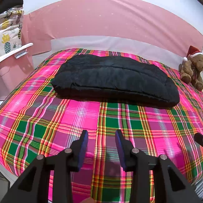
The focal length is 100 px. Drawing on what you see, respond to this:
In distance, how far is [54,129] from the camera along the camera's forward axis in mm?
219

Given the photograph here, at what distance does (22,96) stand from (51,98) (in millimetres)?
149

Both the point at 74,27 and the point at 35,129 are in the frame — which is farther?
the point at 74,27

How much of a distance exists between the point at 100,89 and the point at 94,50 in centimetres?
68.4

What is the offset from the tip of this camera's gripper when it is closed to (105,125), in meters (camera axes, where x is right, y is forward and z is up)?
(0.012, 0.127, -0.023)

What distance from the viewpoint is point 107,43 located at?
30.33 inches

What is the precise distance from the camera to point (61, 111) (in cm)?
27.2

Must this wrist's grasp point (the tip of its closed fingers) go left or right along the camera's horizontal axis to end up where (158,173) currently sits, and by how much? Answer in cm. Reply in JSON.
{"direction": "right", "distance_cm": 4.6}

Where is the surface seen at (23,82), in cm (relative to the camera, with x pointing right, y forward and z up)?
(-44.5, 40.3, 11.9)

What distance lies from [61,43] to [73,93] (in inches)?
31.86

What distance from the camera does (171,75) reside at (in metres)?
0.651

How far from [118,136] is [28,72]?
0.773 m

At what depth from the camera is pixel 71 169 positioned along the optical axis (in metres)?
0.060

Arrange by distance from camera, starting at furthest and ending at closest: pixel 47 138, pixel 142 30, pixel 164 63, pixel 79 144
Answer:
pixel 164 63, pixel 142 30, pixel 47 138, pixel 79 144

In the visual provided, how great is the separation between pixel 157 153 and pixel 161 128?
98 millimetres

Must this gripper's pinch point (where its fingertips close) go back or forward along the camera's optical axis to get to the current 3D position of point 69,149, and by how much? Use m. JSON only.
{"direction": "back", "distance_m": 0.055}

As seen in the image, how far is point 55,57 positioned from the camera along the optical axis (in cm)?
61.1

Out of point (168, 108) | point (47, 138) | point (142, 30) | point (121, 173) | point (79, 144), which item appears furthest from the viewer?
point (142, 30)

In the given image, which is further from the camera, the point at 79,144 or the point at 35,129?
the point at 35,129

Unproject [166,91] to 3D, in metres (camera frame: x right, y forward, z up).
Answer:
(0.239, 0.295, 0.041)

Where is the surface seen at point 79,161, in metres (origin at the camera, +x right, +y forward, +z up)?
(-0.018, 0.066, -0.049)

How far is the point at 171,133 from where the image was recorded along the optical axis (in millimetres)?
244

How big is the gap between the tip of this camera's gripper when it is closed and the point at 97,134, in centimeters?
11.0

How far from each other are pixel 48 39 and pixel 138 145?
113.8 cm

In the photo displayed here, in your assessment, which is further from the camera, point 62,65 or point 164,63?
point 164,63

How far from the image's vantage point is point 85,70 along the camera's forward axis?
0.292 meters

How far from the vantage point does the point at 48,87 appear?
35.6 centimetres
